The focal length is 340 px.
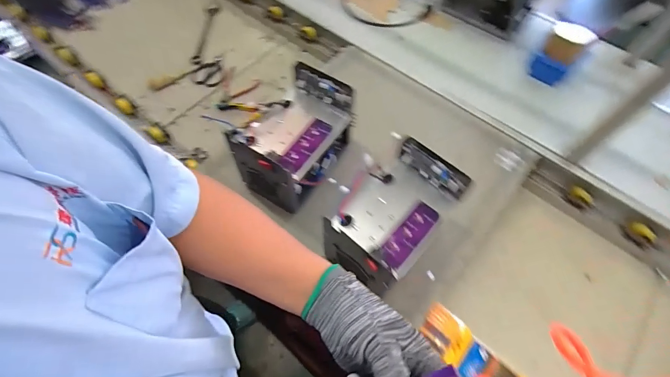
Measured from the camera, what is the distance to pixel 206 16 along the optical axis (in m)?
1.258

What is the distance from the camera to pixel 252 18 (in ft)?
3.910

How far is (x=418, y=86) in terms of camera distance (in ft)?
3.068

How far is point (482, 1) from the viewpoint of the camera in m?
1.052

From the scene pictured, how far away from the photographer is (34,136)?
0.739ft

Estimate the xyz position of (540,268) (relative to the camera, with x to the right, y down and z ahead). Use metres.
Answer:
(0.487, 0.190, 0.808)

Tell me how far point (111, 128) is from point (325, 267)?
23.0 cm

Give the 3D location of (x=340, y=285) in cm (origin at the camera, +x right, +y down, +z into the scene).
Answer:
(0.5, 9.6, 33.7)

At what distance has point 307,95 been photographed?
757mm

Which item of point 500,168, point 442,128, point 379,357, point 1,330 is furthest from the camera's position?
point 442,128

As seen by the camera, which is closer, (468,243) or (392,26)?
(468,243)

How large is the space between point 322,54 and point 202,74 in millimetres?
377

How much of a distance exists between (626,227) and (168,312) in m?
0.975

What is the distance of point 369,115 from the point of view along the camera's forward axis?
0.984 meters

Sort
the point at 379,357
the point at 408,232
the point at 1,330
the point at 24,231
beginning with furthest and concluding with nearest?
1. the point at 408,232
2. the point at 379,357
3. the point at 24,231
4. the point at 1,330

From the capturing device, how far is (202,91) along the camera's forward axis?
3.328ft

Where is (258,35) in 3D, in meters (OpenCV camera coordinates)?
(-0.266, -0.532, 1.187)

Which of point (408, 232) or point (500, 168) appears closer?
point (408, 232)

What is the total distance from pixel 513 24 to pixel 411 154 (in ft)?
2.426

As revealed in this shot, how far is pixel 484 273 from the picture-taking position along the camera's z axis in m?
0.802

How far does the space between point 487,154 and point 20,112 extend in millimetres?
882

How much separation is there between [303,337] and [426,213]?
0.908m

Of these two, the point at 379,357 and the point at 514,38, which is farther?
the point at 514,38
